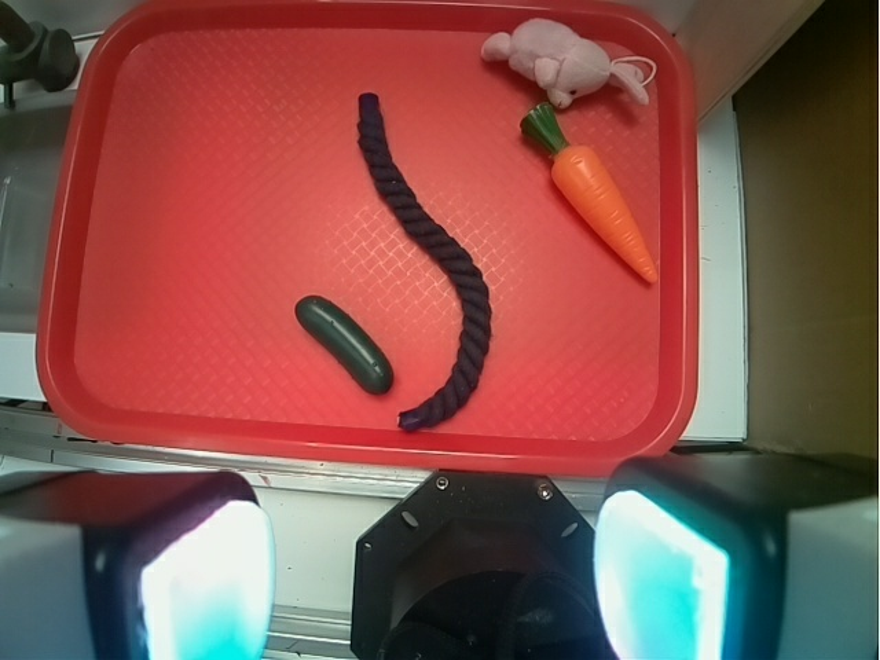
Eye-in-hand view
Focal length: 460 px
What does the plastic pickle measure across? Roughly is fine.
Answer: 0.02 metres
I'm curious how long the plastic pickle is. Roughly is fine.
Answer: 0.08 metres
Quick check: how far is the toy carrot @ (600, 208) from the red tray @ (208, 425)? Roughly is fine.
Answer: 0.28 metres
